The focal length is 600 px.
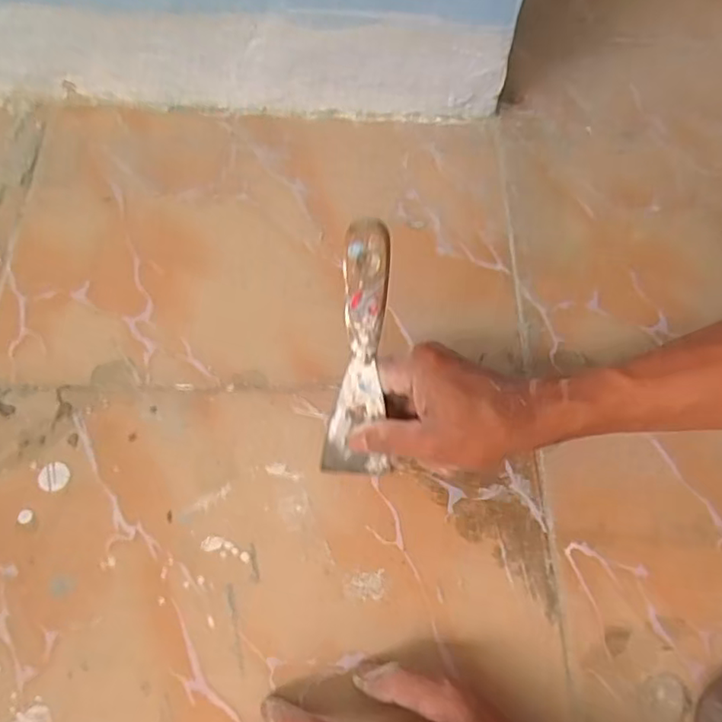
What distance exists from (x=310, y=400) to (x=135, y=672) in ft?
0.66

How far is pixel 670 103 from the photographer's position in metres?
0.59

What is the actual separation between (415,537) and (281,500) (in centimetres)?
9.3

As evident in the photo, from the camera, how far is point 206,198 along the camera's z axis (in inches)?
20.19

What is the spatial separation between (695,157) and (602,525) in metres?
0.37

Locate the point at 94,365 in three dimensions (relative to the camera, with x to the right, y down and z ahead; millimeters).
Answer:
(-195, 4, 436)

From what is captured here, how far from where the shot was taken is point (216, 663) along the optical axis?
0.36m

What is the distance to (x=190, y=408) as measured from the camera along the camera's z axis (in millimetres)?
425

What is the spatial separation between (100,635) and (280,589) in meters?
0.11

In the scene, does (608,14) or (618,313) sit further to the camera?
(608,14)

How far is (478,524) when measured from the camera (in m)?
0.40

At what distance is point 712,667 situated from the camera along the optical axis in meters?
0.37

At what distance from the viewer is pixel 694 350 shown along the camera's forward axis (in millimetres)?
337

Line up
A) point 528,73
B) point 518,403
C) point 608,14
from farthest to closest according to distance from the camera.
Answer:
point 608,14 → point 528,73 → point 518,403

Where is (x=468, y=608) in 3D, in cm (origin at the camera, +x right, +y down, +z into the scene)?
(6.8, 15.7, 37.7)

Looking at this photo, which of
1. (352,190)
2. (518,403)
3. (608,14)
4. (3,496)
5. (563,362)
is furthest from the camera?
(608,14)

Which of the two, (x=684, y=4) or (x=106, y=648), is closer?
(x=106, y=648)

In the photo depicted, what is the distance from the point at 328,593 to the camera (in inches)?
14.87

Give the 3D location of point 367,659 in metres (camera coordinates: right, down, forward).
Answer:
(0.004, 0.181, 0.363)

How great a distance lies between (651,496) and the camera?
1.369 ft

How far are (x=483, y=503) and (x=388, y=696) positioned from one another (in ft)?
0.44

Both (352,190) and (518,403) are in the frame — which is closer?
(518,403)

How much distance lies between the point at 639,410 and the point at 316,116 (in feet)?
1.27
